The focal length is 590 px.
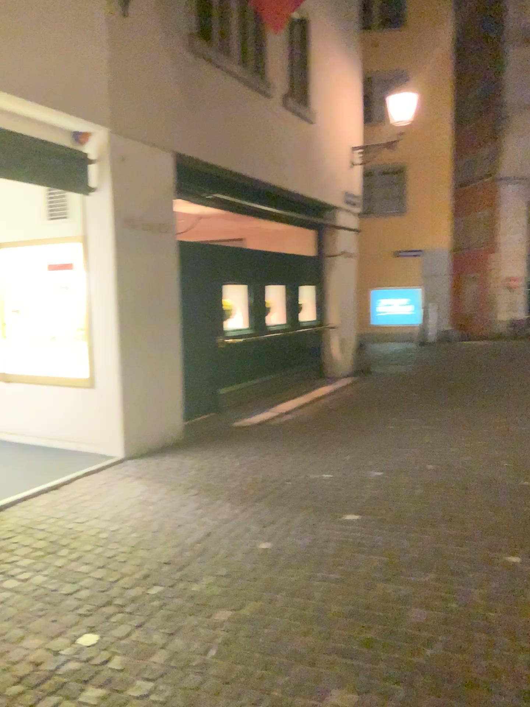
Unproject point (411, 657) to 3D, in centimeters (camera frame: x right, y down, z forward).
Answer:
(62, 131, 247)

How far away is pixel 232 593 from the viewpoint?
3.12m

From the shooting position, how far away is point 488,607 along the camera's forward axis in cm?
284

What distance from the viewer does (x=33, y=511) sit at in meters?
4.35

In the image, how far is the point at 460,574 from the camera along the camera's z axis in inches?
125

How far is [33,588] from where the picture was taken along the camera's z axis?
3.26m

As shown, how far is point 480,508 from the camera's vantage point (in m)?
4.09

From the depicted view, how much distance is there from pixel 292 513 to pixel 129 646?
1750 mm

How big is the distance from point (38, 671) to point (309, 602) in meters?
1.28

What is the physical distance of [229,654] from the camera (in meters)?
2.57

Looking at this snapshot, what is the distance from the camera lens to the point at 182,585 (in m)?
3.26

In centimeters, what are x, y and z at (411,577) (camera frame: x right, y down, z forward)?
(80, 125, 317)

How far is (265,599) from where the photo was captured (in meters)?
3.03

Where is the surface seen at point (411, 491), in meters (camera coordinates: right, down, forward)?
(1.13, 1.11, 4.48)
